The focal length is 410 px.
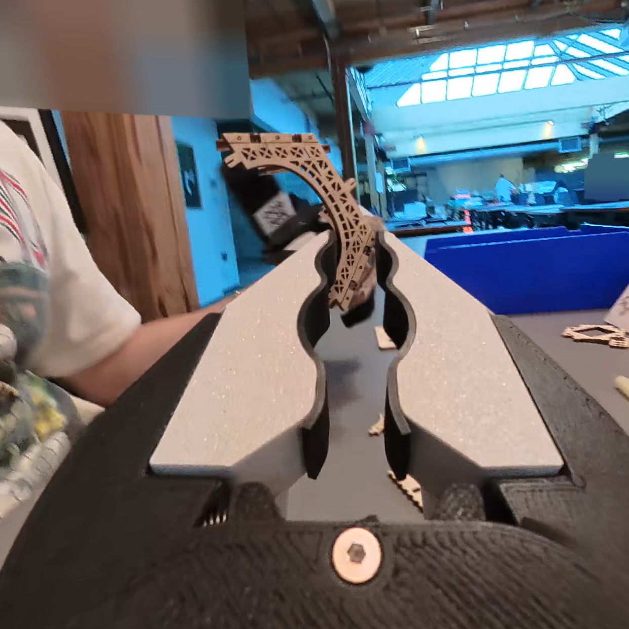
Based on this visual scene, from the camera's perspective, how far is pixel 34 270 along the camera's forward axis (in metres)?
0.35

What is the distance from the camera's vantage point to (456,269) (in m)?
0.54

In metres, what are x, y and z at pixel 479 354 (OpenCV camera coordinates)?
(0.034, 0.008, 0.081)

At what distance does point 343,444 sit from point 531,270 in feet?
1.25

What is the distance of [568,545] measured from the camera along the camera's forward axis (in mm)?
54

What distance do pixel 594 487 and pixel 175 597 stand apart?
0.06 meters

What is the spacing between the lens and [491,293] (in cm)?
54.1

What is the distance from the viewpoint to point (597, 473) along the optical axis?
0.200 feet

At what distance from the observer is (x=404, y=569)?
51 mm

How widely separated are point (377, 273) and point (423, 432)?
0.06m

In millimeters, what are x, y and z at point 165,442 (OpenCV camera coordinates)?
(-23, 20, 72)

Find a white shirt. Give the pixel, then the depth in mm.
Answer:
(1, 258), 321 mm

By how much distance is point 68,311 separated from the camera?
1.357 ft

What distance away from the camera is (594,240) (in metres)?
0.49
